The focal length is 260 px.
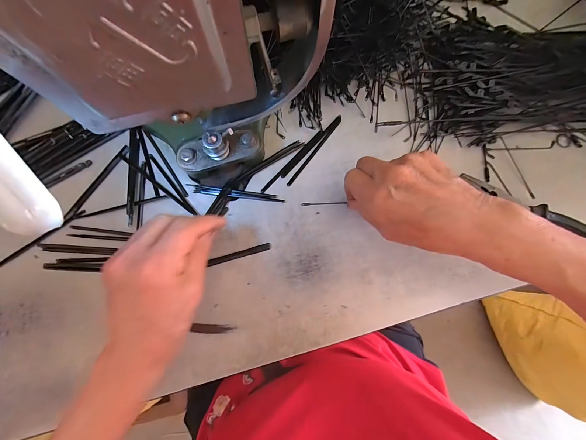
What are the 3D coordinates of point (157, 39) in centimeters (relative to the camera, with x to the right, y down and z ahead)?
(-4.9, -6.5, 9.4)

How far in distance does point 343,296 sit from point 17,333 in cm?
32.8

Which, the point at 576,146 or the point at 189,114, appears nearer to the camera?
the point at 189,114

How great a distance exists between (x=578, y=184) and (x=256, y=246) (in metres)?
0.377

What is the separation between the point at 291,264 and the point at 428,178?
0.501ft

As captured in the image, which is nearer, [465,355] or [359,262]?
[359,262]

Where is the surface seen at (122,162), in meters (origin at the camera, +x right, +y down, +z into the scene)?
(-0.184, -0.062, 0.283)

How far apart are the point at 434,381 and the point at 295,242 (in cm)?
27.0

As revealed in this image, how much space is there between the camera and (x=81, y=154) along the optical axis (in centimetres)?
28.4

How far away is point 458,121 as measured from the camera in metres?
0.300

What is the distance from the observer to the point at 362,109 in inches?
12.11

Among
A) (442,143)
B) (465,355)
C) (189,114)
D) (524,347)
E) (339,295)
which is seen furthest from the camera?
(465,355)

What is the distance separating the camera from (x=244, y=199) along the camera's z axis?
28.8cm

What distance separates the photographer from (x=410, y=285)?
27.9 cm

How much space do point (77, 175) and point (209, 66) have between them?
0.850 feet

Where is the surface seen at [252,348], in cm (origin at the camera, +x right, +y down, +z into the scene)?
(-4.1, 12.9, 26.4)

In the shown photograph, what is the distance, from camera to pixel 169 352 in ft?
0.629

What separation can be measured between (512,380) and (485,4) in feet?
3.876

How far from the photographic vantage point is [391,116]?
0.307 meters

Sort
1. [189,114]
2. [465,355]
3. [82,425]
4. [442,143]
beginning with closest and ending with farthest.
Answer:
[189,114]
[82,425]
[442,143]
[465,355]

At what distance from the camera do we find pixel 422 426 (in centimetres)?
19.0

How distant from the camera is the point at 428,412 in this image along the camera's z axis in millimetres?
203

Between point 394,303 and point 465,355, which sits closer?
point 394,303
